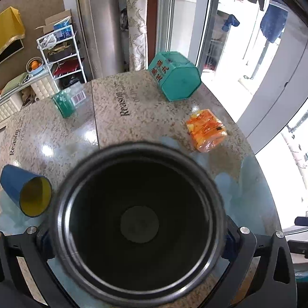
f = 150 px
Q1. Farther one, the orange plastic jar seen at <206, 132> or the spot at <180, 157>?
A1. The orange plastic jar seen at <206, 132>

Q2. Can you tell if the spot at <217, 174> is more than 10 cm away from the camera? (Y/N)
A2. Y

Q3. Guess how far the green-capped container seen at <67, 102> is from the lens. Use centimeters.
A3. 26.0 cm

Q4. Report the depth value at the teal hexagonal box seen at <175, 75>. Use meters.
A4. 0.275 m

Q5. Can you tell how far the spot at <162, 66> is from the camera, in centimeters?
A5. 28.3 cm

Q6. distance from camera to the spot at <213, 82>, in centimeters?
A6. 162.9 cm

